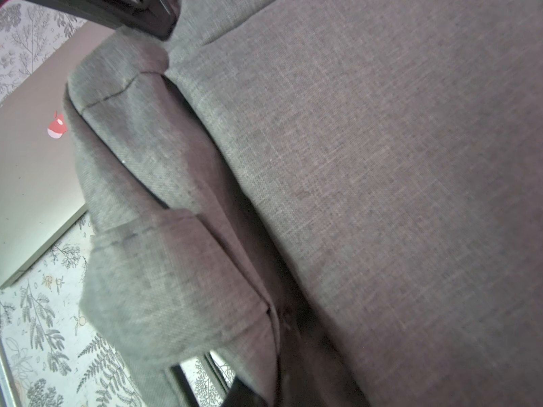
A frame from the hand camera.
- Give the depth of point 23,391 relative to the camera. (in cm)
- About 23.4 cm.
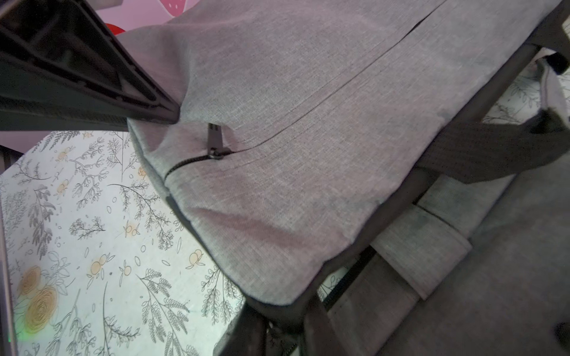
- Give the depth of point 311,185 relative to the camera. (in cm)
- About 10.0 cm.
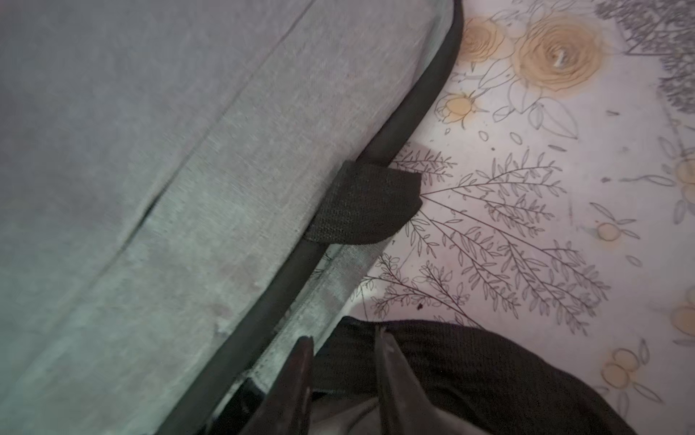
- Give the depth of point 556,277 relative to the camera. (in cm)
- About 11.6 cm.
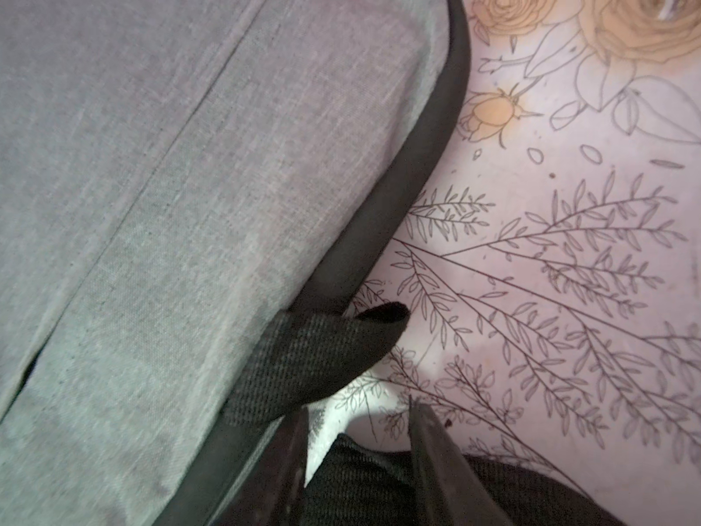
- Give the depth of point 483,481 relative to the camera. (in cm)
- About 9.5 cm.
